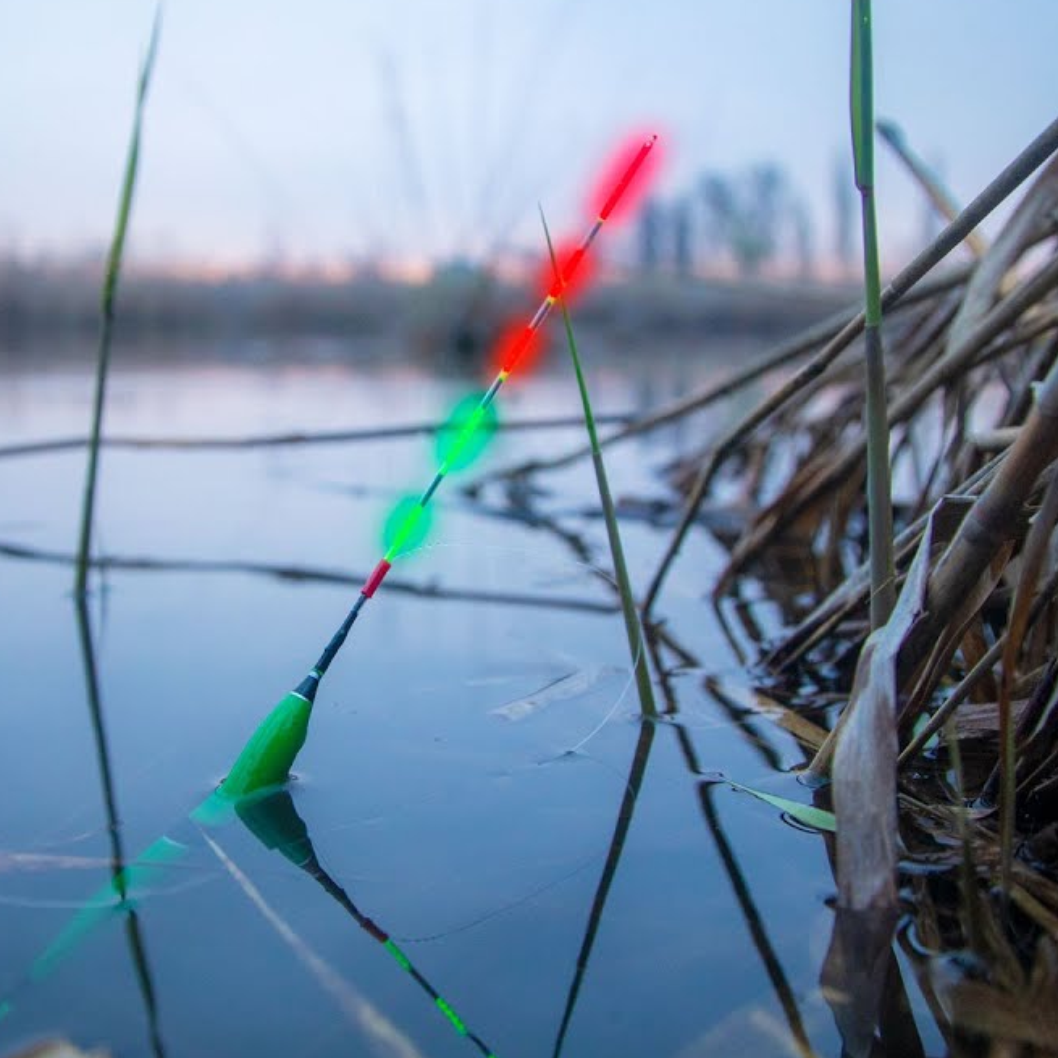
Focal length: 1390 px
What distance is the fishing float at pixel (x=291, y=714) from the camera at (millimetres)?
That's 354mm.
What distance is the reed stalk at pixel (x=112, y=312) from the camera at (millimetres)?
That's 498mm.
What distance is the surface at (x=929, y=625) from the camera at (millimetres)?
That's 334mm.
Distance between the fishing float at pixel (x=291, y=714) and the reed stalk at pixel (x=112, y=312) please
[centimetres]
I get 20.5cm.
